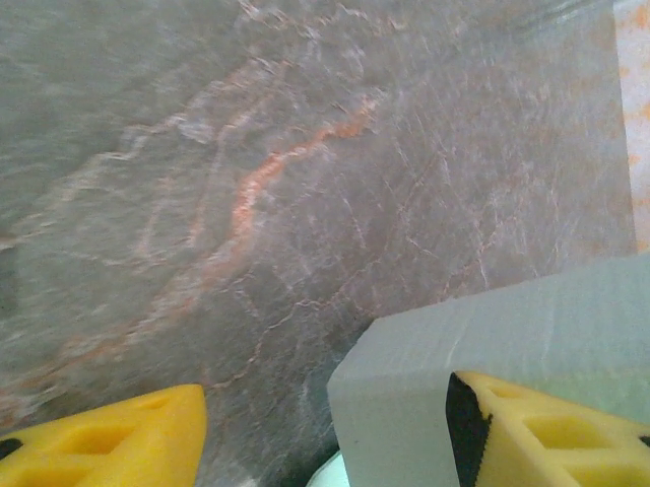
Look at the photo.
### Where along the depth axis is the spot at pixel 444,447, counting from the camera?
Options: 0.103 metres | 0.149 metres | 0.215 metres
0.103 metres

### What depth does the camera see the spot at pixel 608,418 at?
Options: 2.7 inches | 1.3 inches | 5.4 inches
2.7 inches

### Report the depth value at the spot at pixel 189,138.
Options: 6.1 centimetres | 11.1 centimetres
11.1 centimetres

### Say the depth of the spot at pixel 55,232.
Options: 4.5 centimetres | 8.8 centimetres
8.8 centimetres

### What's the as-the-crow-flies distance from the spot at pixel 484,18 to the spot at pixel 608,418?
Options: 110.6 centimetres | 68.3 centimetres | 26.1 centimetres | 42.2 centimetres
26.1 centimetres

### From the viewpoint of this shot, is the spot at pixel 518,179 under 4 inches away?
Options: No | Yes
No

